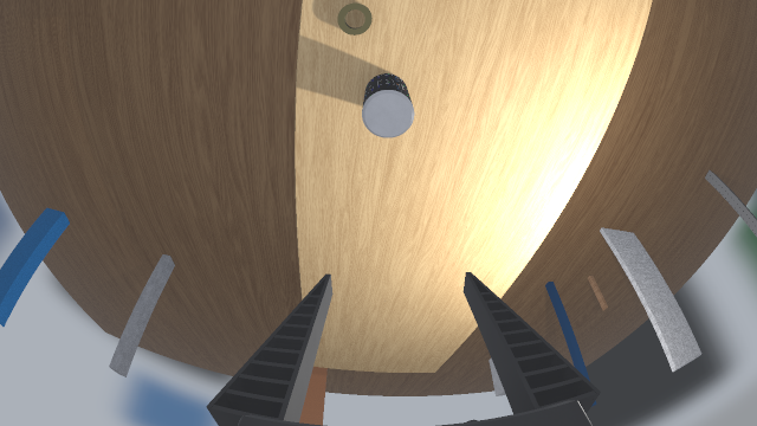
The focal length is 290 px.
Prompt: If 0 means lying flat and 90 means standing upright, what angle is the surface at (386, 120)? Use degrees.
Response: Roughly 0 degrees.

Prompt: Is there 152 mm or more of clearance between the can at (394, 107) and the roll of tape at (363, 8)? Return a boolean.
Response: False

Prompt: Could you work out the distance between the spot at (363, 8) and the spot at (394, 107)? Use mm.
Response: Roughly 168 mm.

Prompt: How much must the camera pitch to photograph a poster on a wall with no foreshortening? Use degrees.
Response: Roughly 50 degrees.

